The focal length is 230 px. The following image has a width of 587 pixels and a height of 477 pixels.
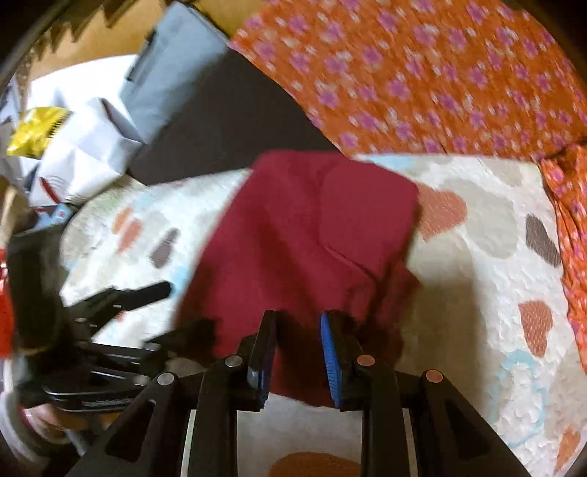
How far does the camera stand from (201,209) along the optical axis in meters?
0.357

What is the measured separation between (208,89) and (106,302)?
1.295ft

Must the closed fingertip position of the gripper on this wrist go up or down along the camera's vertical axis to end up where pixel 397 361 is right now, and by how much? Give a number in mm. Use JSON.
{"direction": "down", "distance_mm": 47}

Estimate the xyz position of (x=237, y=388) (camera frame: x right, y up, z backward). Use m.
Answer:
(-0.020, -0.045, -0.068)

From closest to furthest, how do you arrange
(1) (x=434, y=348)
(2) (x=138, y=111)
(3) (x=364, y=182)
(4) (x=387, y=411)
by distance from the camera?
(4) (x=387, y=411), (1) (x=434, y=348), (3) (x=364, y=182), (2) (x=138, y=111)

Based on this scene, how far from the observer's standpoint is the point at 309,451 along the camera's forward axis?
0.427 feet

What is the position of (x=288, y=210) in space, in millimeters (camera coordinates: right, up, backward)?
(-6, 44, -200)

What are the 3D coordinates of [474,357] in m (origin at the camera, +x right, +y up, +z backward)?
(0.152, -0.084, -0.133)

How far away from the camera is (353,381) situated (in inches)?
2.76

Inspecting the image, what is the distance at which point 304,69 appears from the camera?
255 millimetres

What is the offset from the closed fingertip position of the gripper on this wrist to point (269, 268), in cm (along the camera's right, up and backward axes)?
(-1.9, 3.0, -2.9)

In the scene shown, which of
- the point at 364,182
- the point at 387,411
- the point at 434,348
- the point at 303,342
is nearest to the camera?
the point at 387,411

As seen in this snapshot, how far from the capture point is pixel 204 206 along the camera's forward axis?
36.1cm

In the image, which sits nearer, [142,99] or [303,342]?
[303,342]

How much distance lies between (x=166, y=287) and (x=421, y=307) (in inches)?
9.53

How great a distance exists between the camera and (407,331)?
16.9 cm

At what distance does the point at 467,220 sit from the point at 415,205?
0.092m

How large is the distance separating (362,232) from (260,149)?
0.317 meters

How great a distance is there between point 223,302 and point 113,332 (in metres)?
0.276

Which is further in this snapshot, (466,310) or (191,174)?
(191,174)

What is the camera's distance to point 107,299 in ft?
0.504

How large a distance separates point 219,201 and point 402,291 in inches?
12.17

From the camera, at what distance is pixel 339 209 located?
187mm

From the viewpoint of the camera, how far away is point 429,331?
0.162 m

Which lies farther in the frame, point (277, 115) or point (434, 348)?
point (277, 115)

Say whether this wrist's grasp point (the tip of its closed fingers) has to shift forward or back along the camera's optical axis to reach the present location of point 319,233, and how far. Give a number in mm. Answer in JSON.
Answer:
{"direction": "forward", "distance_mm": 48}

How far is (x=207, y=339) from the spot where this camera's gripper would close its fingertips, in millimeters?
69
